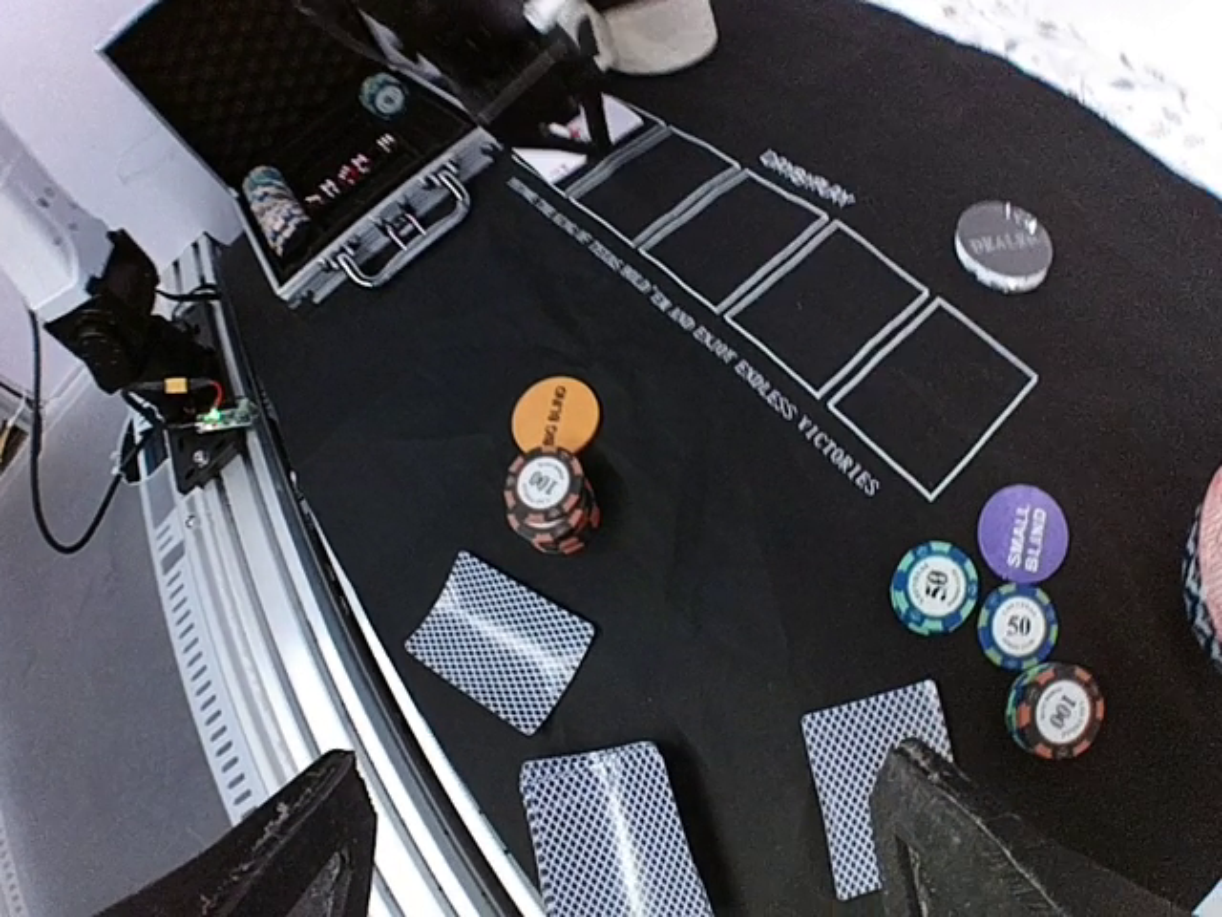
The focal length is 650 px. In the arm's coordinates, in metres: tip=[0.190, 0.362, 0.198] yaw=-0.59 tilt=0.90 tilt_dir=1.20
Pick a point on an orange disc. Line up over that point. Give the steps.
Orange disc: at (558, 411)
Going straight down, the gripper lands at: (739, 749)
Gap right in the picture ≈ -0.082 m
Gap up in the picture ≈ 0.176 m
Picture right, in the arm's axes = (cos(yaw), sin(yaw)) = (cos(-0.59), sin(-0.59)) = (0.831, -0.556)
Picture up, in the arm's axes = (-sin(yaw), cos(yaw)) = (0.556, 0.831)
Move = gap right × picture right + gap up × picture up = -0.082 × (0.831, -0.556) + 0.176 × (0.556, 0.831) = (0.030, 0.192) m
New position = tip + move = (0.190, 0.362) + (0.030, 0.192) = (0.220, 0.554) m
Distance to move = √(0.030² + 0.192²) = 0.194 m
Lined up before moving (within 0.02 m)? 0.194 ≥ 0.02, so no
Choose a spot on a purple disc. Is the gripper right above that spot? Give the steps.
Purple disc: at (1024, 530)
Going straight down, the gripper lands at: (739, 749)
Gap right in the picture ≈ 0.143 m
Gap up in the picture ≈ 0.081 m
Picture right, in the arm's axes = (cos(yaw), sin(yaw)) = (cos(-0.59), sin(-0.59)) = (0.831, -0.556)
Picture up, in the arm's axes = (-sin(yaw), cos(yaw)) = (0.556, 0.831)
Move = gap right × picture right + gap up × picture up = 0.143 × (0.831, -0.556) + 0.081 × (0.556, 0.831) = (0.164, -0.012) m
New position = tip + move = (0.190, 0.362) + (0.164, -0.012) = (0.354, 0.350) m
Distance to move = √(0.164² + (-0.012)²) = 0.164 m
Lined up (within 0.02 m)? 0.164 ≥ 0.02, so no
